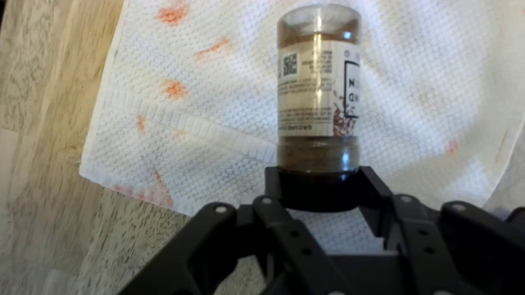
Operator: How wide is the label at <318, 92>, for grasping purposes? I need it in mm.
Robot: 44 millimetres.
